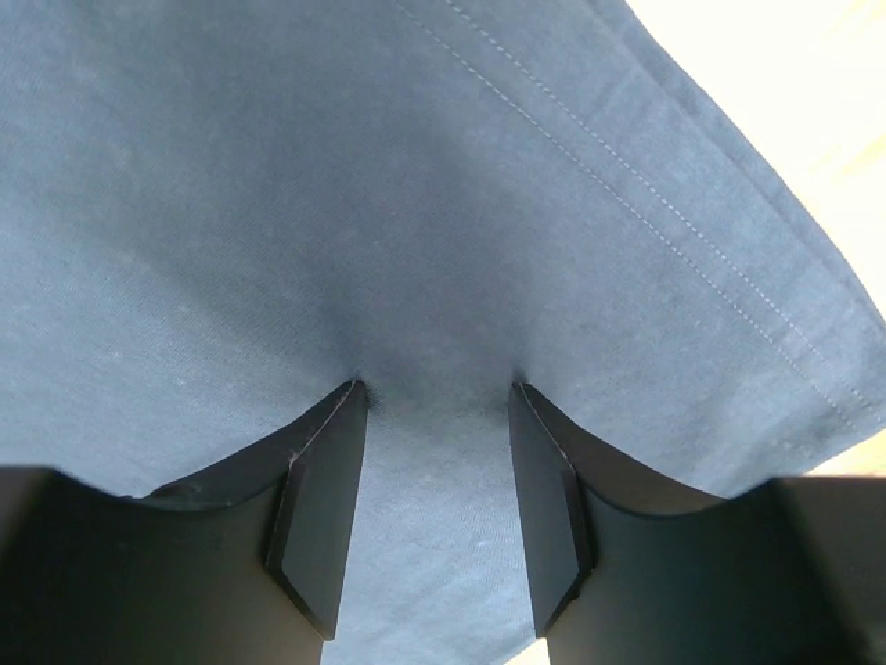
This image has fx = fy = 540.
### Would the stitched hem located at (x=720, y=263) survive a crop that discards everything to the left of the gripper?
Yes.

### I want to add a text label beside the stitched hem located at (x=720, y=263) on its side away from the gripper. Should it go to the right or left of the stitched hem located at (x=720, y=263)?
Right.

